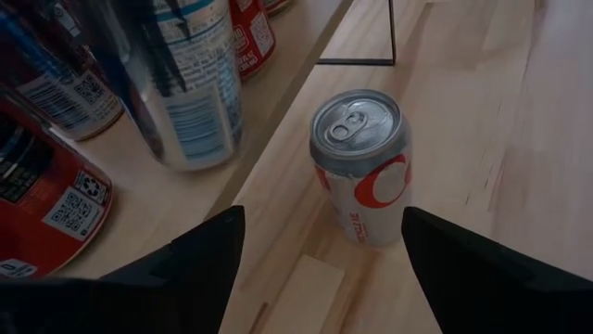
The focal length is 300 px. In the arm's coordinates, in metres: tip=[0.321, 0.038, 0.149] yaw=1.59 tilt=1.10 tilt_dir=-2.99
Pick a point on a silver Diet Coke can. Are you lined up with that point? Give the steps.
Silver Diet Coke can: pixel (361, 167)
Going straight down, the gripper lands at: (366, 330)
Error right in the image ≈ 0.017 m
Error up in the image ≈ 0.056 m
Image right, in the arm's axes = (cos(yaw), sin(yaw)) = (cos(1.59), sin(1.59)) = (-0.019, 1.000)
Image up, in the arm's axes = (-sin(yaw), cos(yaw)) = (-1.000, -0.019)
Move = error right × image right + error up × image up = 0.017 × (-0.019, 1.000) + 0.056 × (-1.000, -0.019) = (-0.056, 0.016) m
Target = tip + move = (0.321, 0.038) + (-0.056, 0.016) = (0.265, 0.054) m
Length of the move = √((-0.056)² + 0.016²) = 0.058 m
Lined up (within 0.02 m)? 0.058 ≥ 0.02, so no
